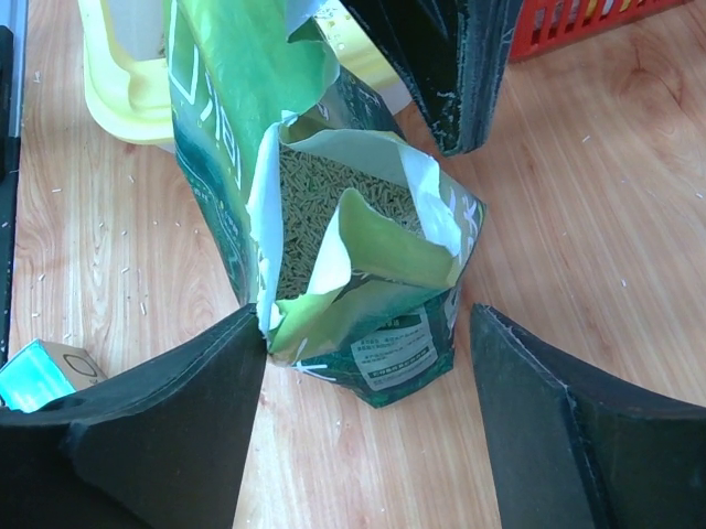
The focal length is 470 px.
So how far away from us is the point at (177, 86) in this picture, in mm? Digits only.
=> 220
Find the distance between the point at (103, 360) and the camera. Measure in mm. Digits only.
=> 373
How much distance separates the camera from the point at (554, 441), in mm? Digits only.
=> 79
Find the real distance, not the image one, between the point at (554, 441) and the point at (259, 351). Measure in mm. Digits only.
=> 87
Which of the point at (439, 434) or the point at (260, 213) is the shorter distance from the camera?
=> point at (260, 213)
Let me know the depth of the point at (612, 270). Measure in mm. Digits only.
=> 320
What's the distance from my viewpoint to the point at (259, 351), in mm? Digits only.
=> 140
